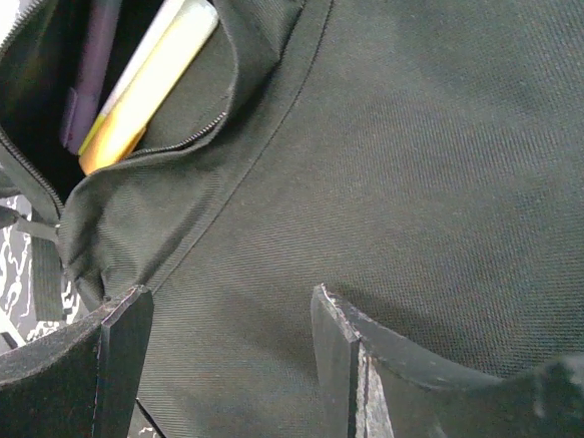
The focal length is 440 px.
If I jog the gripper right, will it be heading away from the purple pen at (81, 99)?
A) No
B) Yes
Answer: B
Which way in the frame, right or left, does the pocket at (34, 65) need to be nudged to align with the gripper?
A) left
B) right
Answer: B
